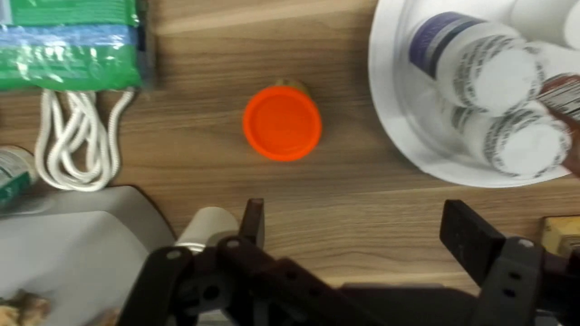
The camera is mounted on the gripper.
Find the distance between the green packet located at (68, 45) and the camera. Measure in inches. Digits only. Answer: 8.4
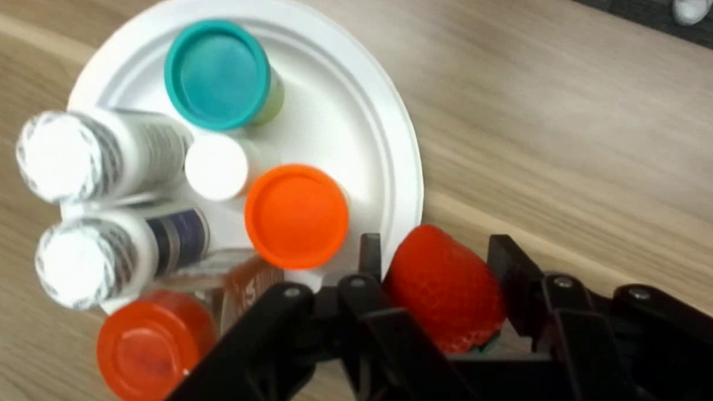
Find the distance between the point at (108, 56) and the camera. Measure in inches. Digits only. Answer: 9.6
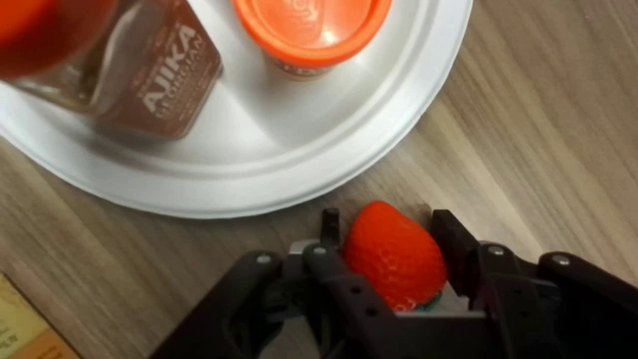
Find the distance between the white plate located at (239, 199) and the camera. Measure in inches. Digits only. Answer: 5.9
